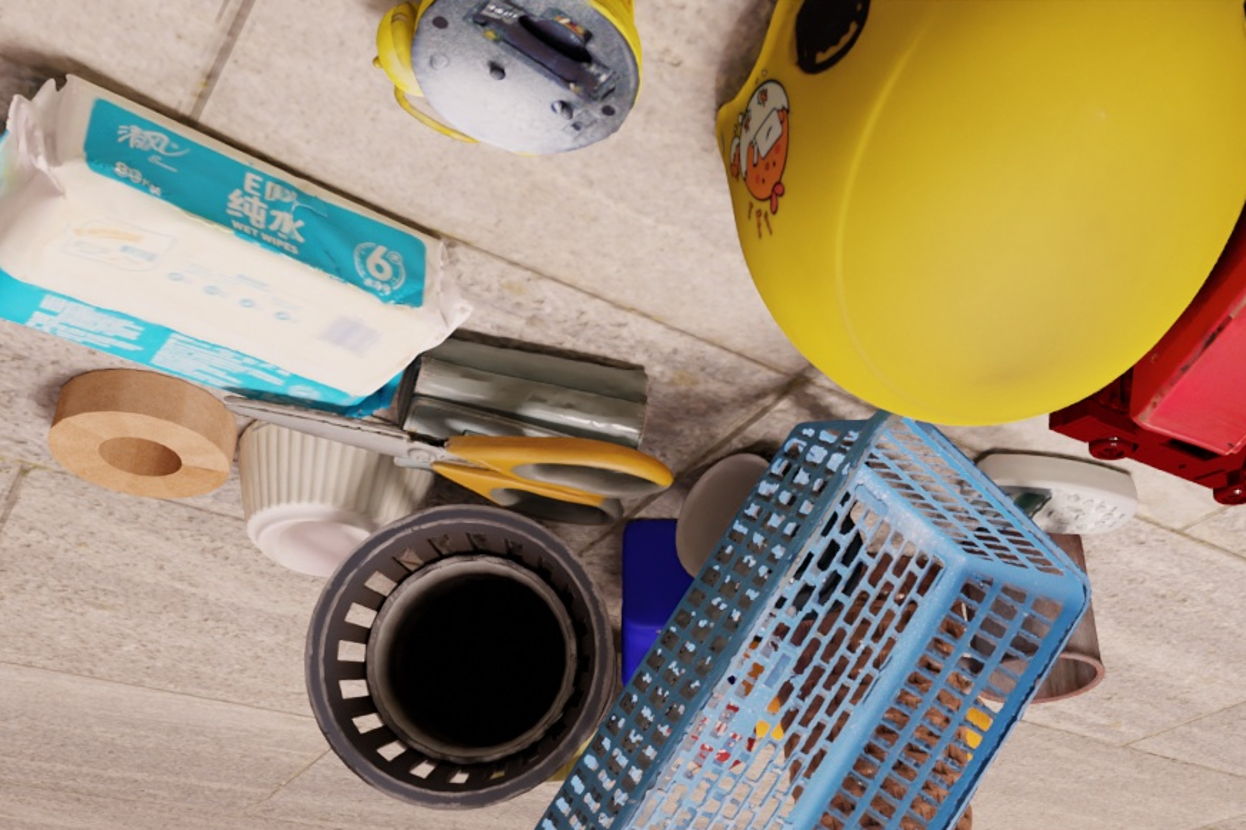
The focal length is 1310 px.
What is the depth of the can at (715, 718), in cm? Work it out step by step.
Opposite edges: (733, 664), (733, 770)
True size across the line of sight ≈ 7.2 cm
Apparent size = 770 - 664 = 106 px
Distance from the camera = focal length · true size / apparent size = 1310 · 7.2 / 106 = 89.0 cm
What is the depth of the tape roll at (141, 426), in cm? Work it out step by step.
Opposite edges: (47, 433), (236, 433)
True size across the line of sight ≈ 10.7 cm
Apparent size = 236 - 47 = 189 px
Distance from the camera = focal length · true size / apparent size = 1310 · 10.7 / 189 = 74.2 cm
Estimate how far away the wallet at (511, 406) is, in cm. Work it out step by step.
Opposite edges: (410, 390), (642, 435)
True size across the line of sight ≈ 13.1 cm
Apparent size = √((642 - 410)² + (435 - 390)²) = 236 px
Distance from the camera = focal length · true size / apparent size = 1310 · 13.1 / 236 = 72.7 cm
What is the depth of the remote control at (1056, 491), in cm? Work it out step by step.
Opposite edges: (976, 465), (1136, 488)
True size across the line of sight ≈ 10.4 cm
Apparent size = √((1136 - 976)² + (488 - 465)²) = 162 px
Distance from the camera = focal length · true size / apparent size = 1310 · 10.4 / 162 = 84.1 cm
